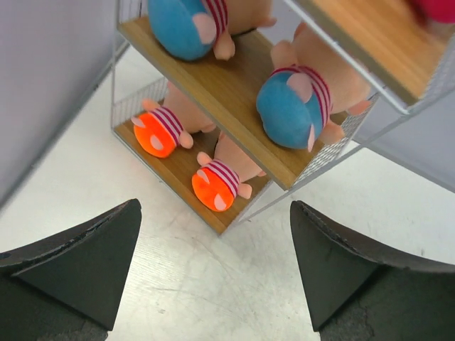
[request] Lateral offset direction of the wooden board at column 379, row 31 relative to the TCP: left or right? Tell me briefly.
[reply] Right.
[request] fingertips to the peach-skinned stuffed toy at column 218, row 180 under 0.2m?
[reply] No
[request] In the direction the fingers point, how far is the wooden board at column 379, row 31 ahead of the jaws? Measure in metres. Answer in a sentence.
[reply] It's 0.138m.
